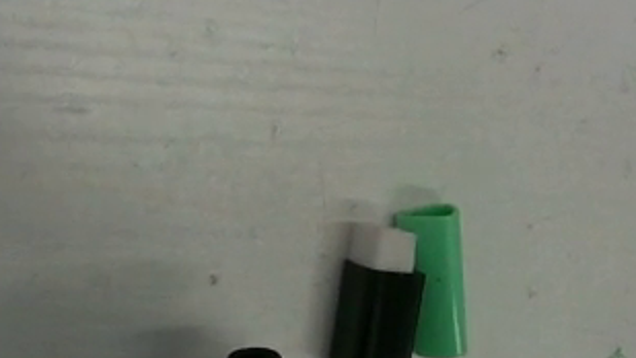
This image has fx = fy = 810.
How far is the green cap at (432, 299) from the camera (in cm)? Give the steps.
True span ≈ 3.1 cm
Endpoints: (426, 207), (436, 357)
Span in pixels = √((436 - 426)² + (357 - 207)²) = 150 px
Depth = focal length · true span / span in pixels = 810 · 3.1 / 150 = 16.7 cm
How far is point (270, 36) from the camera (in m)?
0.14
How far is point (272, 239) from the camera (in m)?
0.15
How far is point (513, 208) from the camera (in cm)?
17.3
